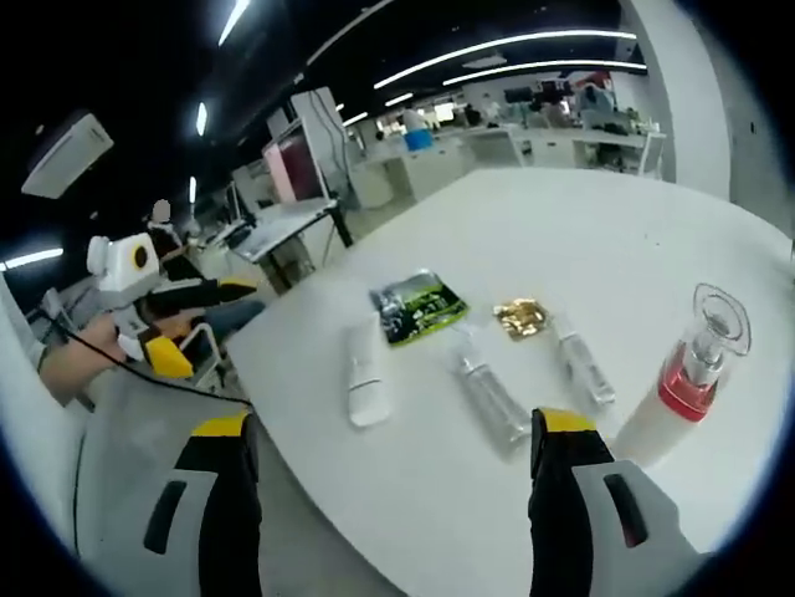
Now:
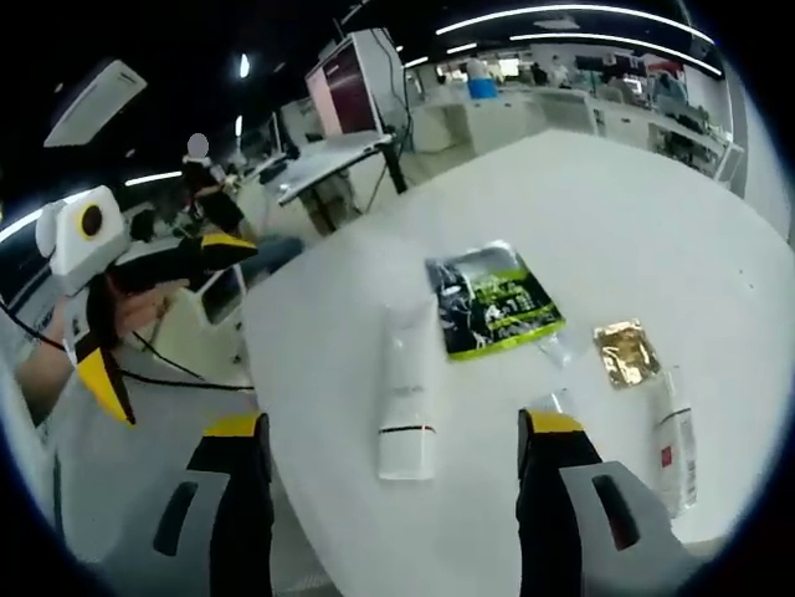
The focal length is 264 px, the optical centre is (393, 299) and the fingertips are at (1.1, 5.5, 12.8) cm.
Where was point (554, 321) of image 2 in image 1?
[462, 310]
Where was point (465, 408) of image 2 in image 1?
[405, 373]
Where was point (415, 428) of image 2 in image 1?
[373, 382]
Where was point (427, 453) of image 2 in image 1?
[382, 397]
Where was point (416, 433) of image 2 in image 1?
[374, 385]
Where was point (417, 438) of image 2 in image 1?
[375, 389]
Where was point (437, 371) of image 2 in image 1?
[383, 356]
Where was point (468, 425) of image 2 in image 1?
[409, 382]
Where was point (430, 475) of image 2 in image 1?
[386, 415]
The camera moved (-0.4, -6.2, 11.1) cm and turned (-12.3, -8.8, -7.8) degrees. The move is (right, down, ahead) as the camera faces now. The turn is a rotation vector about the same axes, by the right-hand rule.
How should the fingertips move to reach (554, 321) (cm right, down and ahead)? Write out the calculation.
Same point in image 1: (462, 310)
Lens distortion: large, but it mostly cancels out here
With the camera's turn undone = (462, 310) rotated by (12.3, 8.8, 7.8) degrees = (510, 265)
Shift in y = 265 − 321 = -56 px
Pixels from centre = 265 − 299 = -34 px
Depth = (focal length × move down − pixels from centre × move ahead) ÷ shift = (264 × (-6.2) − (-34) × 11.1) ÷ (-56) = (-1636.8 − (-377.4)) ÷ (-56) = -1259.4 ÷ (-56) = 22.5 cm
Right of the camera ≈ 16.0 cm
Down from the camera ≈ 2.1 cm
From the fingertips = (right, down, depth) − fingertips = (16.0, 2.1, 22.5) − (1.1, 5.5, 12.8) = (14.9, -3.4, 9.7) cm
Is that point where the fingertips would close? no
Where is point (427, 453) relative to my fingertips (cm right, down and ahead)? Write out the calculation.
Same point in image 1: (382, 397)
Lens distortion: too large to triangulate
Depth by eye ≈ 15.9 cm
Right of the camera ≈ 2.4 cm
Down from the camera ≈ 10.6 cm
From the fingertips = (right, down, depth) − fingertips = (2.4, 10.6, 15.9) − (1.1, 5.5, 12.8) = (1.3, 5.1, 3.1) cm
Is that point where the fingertips would close? no
